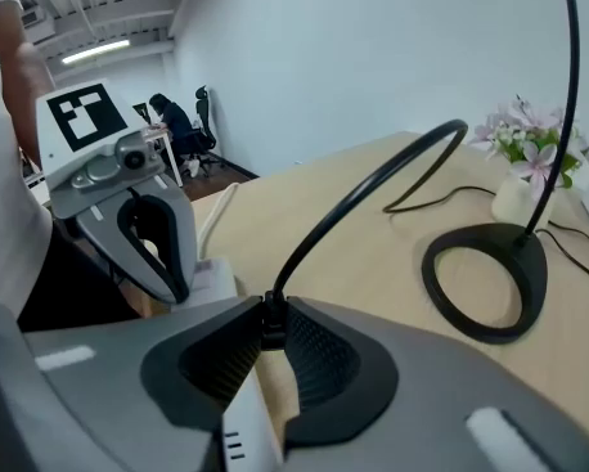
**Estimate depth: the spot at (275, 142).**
57.0 in.

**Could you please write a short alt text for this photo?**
A gripper holds the end of a black cord above a light wooden table, with a vase of flowers in the background.

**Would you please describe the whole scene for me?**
A grey gripper with black fingertips holds a black cord over a light wood table, where there is also a ring-shaped black base and a white vase of pink and white flowers. On the left, another gripper bearing a black-and-white square marker is visible beside a person. Further back, someone sits at a desk in a room with white walls.

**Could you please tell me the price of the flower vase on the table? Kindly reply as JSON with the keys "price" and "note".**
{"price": null, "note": "The price of the vase can't be told from the photo."}

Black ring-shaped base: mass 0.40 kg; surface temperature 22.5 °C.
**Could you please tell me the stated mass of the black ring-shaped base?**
The stated mass of the black ring-shaped base is 0.40 kg.

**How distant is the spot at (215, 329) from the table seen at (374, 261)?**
7.5 in.

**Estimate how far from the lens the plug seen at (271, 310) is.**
4.4 in.

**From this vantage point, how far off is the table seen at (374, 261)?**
8.6 in.

